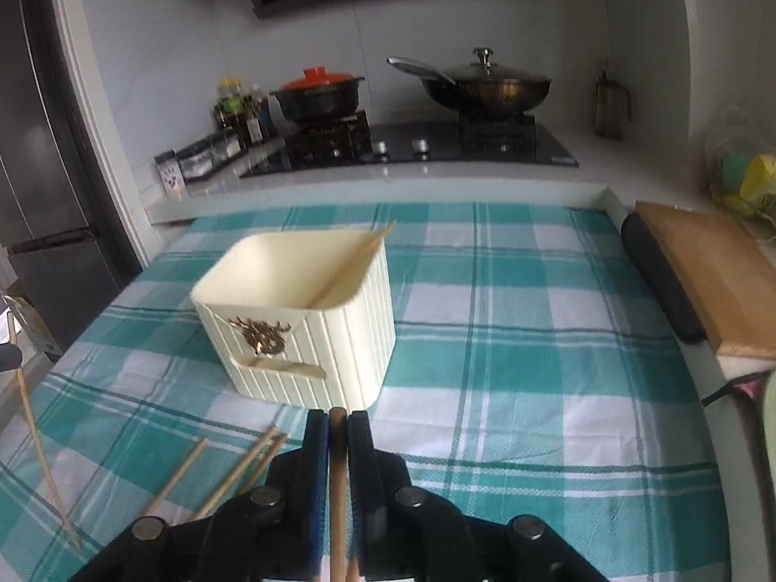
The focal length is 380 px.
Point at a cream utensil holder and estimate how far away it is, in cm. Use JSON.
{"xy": [287, 350], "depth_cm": 32.0}
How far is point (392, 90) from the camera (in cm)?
104.7
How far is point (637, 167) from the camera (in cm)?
58.1
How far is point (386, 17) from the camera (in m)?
0.891
